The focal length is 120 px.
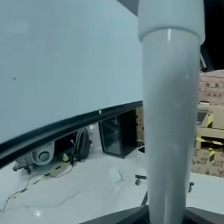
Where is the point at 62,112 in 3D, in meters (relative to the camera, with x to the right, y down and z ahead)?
(-0.061, -0.001, 0.161)

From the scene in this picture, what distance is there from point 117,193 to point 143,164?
483mm

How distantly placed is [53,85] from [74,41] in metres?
0.07

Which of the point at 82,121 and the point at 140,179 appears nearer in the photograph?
the point at 82,121

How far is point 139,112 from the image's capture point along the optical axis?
1792 millimetres

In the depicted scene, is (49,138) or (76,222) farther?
(76,222)

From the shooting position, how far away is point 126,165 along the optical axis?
1.39 m

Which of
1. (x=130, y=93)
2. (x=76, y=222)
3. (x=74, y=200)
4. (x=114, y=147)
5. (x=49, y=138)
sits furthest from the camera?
(x=114, y=147)

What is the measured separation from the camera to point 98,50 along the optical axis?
21.5 cm

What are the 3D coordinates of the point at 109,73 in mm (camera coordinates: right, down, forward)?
(-6, -73, 245)

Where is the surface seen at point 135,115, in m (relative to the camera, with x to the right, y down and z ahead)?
(0.345, 0.049, 1.831)

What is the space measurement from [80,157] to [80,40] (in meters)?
1.71

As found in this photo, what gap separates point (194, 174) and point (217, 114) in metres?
0.71

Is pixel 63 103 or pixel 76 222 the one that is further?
pixel 76 222

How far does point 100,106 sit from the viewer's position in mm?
224

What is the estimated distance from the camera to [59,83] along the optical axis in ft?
0.52

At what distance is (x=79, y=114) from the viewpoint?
0.607 ft

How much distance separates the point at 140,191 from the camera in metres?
0.95

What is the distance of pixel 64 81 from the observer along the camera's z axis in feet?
0.54

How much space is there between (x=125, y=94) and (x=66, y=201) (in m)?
1.17

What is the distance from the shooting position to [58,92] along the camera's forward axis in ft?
0.51

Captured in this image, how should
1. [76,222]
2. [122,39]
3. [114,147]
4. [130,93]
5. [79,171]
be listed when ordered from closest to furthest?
[122,39] < [130,93] < [76,222] < [79,171] < [114,147]

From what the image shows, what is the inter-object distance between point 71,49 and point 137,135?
5.942 feet
